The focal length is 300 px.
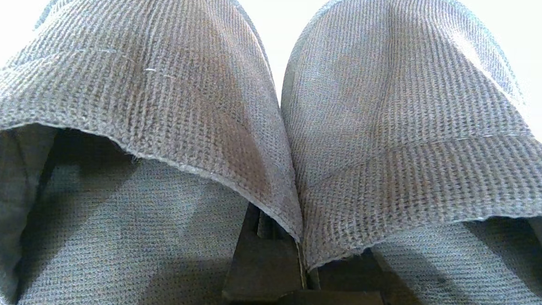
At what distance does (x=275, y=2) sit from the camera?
39.0cm

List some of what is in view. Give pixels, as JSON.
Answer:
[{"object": "slippers", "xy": [262, 128]}]

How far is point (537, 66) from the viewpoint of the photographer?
1.437 ft

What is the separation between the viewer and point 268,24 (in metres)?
0.397

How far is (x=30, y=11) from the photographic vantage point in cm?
37.7

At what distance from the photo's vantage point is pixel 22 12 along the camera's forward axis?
0.379 metres
